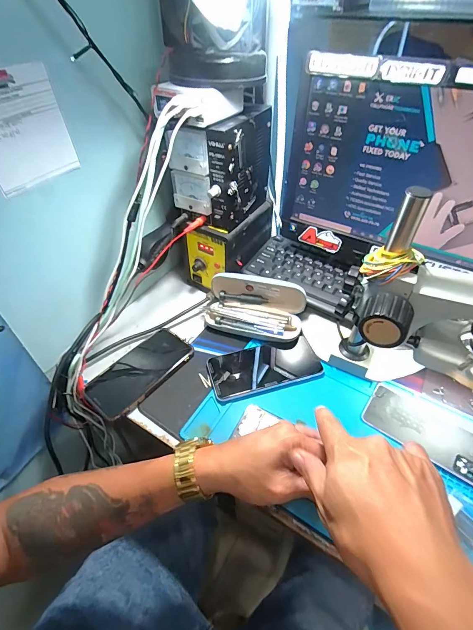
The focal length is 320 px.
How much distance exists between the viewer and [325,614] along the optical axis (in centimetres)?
42.3

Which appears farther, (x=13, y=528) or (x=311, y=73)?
(x=311, y=73)

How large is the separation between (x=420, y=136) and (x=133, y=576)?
700 millimetres

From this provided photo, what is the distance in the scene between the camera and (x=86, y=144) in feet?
1.494

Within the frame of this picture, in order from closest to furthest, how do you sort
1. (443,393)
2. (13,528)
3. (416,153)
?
(13,528) < (416,153) < (443,393)

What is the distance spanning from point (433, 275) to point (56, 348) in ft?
1.714

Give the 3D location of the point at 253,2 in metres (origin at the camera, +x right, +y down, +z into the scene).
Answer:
(0.020, -0.359, 0.370)

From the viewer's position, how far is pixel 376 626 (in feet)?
2.627

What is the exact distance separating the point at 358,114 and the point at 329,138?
0.146ft

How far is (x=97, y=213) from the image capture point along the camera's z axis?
17.77 inches

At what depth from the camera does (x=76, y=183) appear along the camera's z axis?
0.414 meters

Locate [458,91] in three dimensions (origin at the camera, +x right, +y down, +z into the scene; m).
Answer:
(0.242, -0.244, 0.354)

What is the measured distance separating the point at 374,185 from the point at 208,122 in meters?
0.243

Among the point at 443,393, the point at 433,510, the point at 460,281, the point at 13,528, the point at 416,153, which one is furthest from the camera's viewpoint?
the point at 443,393

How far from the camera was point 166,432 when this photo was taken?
432 mm

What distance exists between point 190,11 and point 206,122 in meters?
0.137

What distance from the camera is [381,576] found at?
0.186 meters

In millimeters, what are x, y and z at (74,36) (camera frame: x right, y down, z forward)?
(-160, -276, 317)

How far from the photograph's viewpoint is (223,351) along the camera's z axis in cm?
52.2

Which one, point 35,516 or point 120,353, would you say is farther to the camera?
point 120,353

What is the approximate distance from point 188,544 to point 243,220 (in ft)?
1.778

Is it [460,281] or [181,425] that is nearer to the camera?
[460,281]

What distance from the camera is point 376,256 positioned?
0.378m
